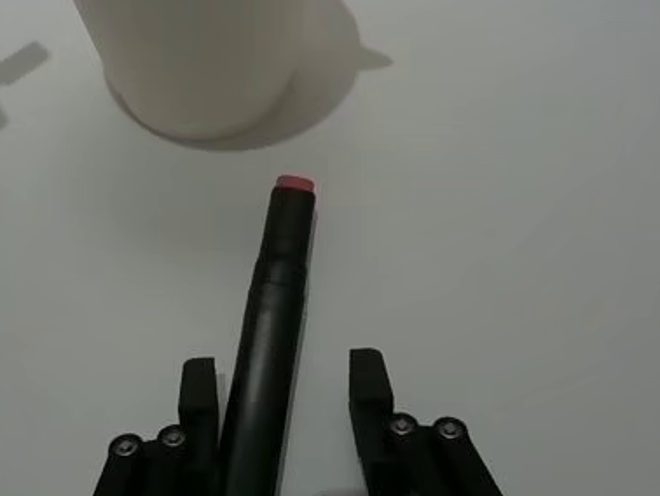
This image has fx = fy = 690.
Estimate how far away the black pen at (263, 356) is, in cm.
17.8
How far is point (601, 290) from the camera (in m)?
0.205
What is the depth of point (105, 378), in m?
0.191
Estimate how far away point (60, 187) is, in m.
0.223
